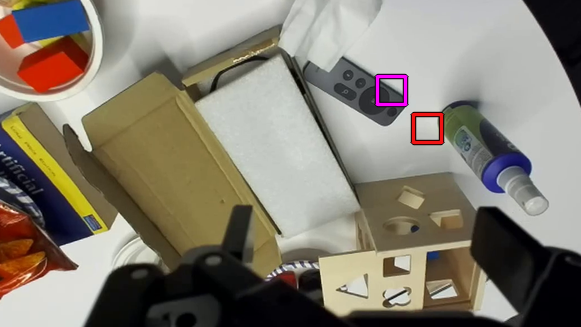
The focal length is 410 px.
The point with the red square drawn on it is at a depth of 22 inches.
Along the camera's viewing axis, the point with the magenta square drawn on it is 21 inches out.
